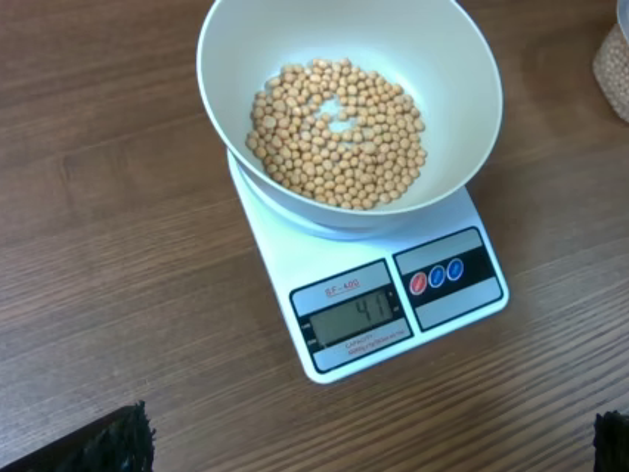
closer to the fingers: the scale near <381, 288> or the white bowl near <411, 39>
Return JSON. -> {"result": "scale"}
